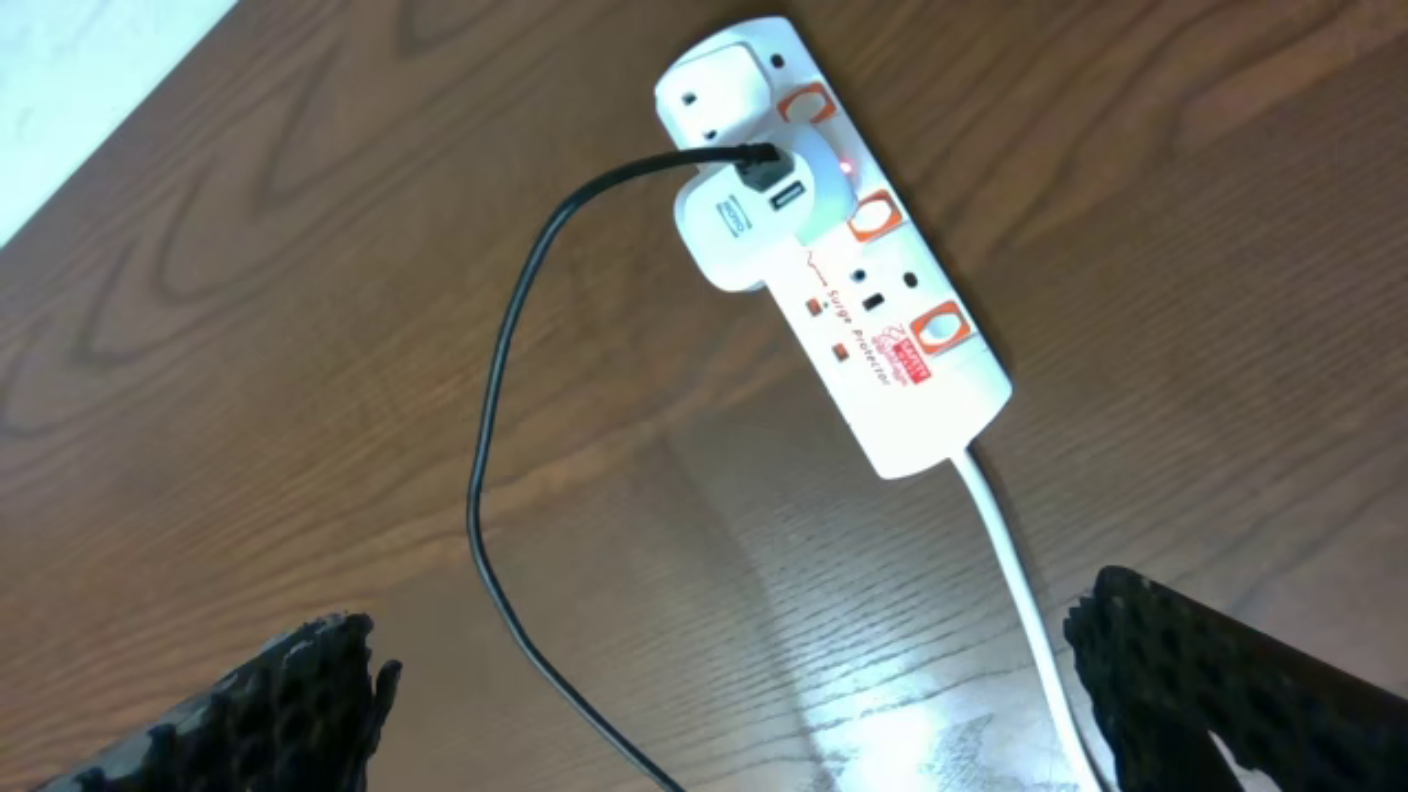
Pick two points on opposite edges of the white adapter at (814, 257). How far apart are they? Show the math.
Actual size ≈ 20.4 cm
Edge pixels: (687, 53), (942, 460)
Size in pixels = √((942 - 687)² + (460 - 53)²) = 480 px
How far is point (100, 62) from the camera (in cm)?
42.1
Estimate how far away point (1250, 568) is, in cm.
28.6
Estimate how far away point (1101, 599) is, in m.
0.089
